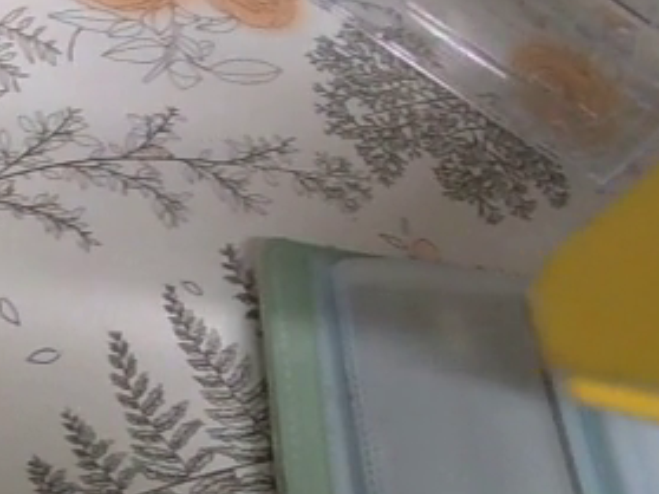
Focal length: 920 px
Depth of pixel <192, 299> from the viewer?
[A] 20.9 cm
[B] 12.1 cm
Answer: A
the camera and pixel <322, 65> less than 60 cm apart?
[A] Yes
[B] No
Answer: A
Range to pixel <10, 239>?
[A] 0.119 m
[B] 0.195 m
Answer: B
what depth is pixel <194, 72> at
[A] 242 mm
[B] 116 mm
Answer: A
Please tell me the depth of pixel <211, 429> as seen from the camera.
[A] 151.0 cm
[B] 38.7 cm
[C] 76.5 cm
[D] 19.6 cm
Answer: D
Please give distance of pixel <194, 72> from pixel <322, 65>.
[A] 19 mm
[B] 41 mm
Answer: B
